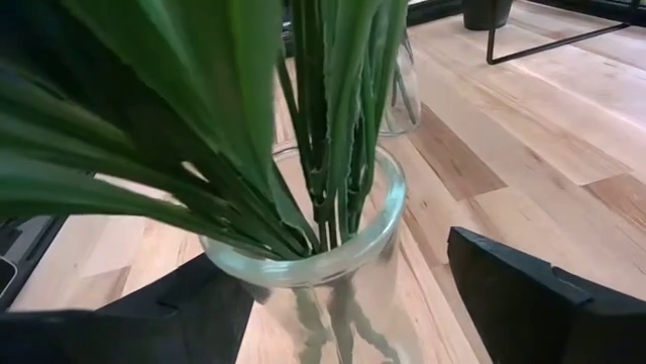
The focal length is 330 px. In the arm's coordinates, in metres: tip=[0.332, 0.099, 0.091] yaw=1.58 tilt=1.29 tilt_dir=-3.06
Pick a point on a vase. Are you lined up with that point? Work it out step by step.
Vase: at (402, 111)
Going straight down, the gripper lands: below the image
Gap right in the image ≈ 0.050 m
Gap up in the image ≈ 0.260 m
Image right, in the arm's axes = (cos(yaw), sin(yaw)) = (cos(1.58), sin(1.58)) = (-0.009, 1.000)
Image up, in the arm's axes = (-sin(yaw), cos(yaw)) = (-1.000, -0.009)
Move = gap right × image right + gap up × image up = 0.050 × (-0.009, 1.000) + 0.260 × (-1.000, -0.009) = (-0.260, 0.048) m
New position = tip + move = (0.332, 0.099) + (-0.260, 0.048) = (0.072, 0.147) m
Length of the move = √((-0.260)² + 0.048²) = 0.264 m
Lined up (within 0.02 m)? 0.264 ≥ 0.02, so no
